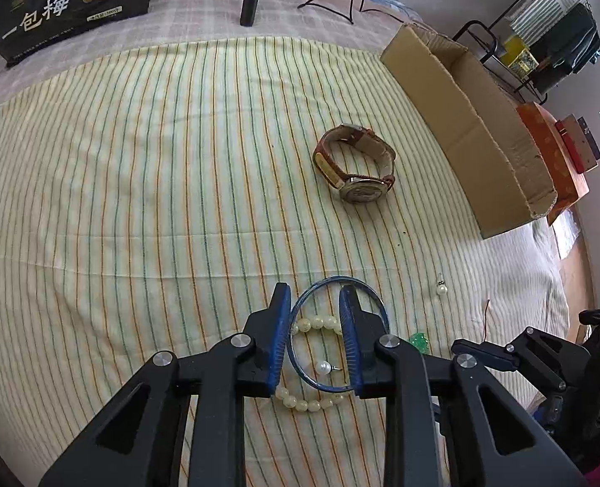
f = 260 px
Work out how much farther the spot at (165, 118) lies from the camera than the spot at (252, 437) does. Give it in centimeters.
approximately 3.1 cm
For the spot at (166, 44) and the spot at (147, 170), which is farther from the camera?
the spot at (166, 44)
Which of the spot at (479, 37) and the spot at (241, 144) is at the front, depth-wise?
the spot at (241, 144)
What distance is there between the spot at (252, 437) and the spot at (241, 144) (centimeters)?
approximately 18.0 cm
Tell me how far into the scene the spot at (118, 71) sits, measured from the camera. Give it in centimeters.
approximately 14.0 cm
